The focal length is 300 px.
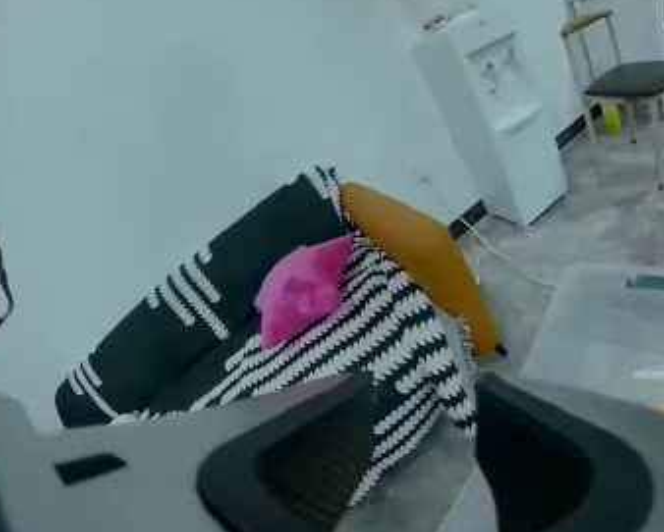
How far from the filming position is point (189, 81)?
87.2cm

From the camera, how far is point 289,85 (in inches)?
36.52

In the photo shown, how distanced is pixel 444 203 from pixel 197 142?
3.253 ft

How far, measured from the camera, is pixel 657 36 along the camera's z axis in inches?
22.62

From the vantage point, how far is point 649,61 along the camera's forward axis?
0.556 m

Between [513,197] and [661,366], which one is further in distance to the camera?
[513,197]

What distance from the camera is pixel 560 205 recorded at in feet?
3.174

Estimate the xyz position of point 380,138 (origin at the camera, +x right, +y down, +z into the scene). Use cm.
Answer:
(16.6, -48.3, 104.7)

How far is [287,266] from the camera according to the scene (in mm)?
794

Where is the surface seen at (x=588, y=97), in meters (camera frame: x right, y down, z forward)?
(0.929, -0.635, 0.718)

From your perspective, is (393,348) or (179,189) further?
(179,189)

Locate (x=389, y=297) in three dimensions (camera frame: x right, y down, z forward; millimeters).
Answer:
(127, 72, 657)

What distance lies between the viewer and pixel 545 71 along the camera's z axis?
3.345ft

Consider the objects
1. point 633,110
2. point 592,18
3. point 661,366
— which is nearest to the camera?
point 661,366

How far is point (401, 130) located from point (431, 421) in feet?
3.253

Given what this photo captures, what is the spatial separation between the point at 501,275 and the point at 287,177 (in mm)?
857

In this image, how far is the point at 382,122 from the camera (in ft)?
3.357

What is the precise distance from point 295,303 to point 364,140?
26.39 inches

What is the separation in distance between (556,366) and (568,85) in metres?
1.556

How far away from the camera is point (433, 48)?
31.37 inches

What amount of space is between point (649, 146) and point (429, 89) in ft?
3.607

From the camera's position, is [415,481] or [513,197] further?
[513,197]

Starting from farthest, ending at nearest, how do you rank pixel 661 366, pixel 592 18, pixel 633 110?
pixel 633 110 > pixel 592 18 > pixel 661 366
